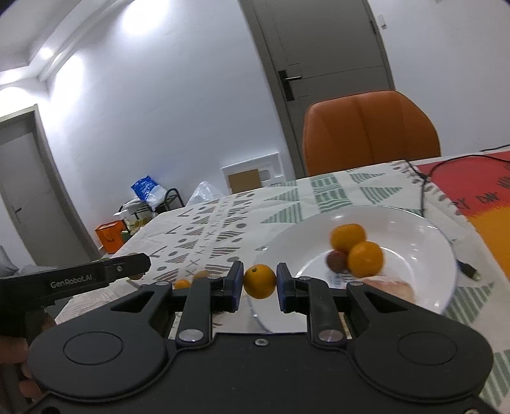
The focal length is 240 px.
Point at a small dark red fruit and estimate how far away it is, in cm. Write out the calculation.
Location: (337, 261)
Edge pixels: (335, 250), (337, 273)
Size in the image = √((337 - 335)² + (273 - 250)²) = 23 px
True size ≈ 2.5 cm
Distance = focal length · true size / size in the image = 240 · 2.5 / 23 = 26.1 cm
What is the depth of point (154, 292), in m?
0.08
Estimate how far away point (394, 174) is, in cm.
41.9
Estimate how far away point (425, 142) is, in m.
0.61
